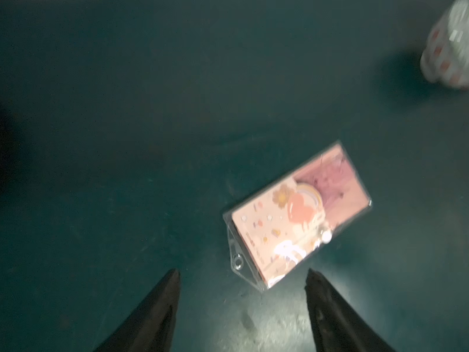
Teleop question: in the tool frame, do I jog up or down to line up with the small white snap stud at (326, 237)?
down
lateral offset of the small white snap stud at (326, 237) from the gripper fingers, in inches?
right: 3.7 in
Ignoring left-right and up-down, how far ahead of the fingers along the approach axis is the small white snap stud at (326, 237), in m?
0.110 m
